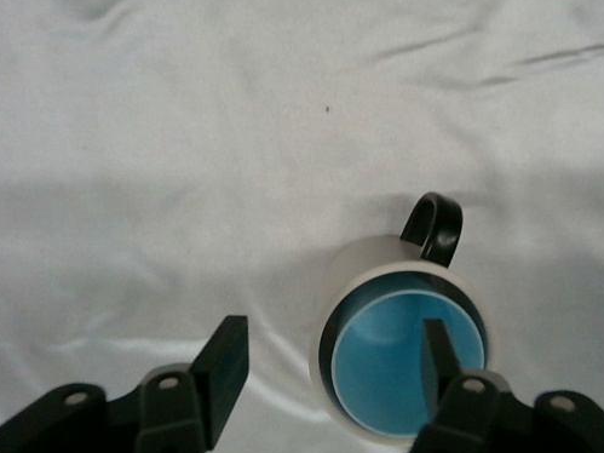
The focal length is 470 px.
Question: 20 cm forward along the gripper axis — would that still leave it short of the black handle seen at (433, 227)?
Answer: no

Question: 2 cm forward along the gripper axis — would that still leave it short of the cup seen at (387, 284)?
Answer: yes

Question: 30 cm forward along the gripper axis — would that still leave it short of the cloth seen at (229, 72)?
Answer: no

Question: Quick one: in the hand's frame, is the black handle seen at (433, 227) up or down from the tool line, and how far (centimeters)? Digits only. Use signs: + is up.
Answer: 2.9

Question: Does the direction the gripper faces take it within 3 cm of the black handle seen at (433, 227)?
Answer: no

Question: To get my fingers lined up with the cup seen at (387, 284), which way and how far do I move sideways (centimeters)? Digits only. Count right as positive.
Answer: 2.1

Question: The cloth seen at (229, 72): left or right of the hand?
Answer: left

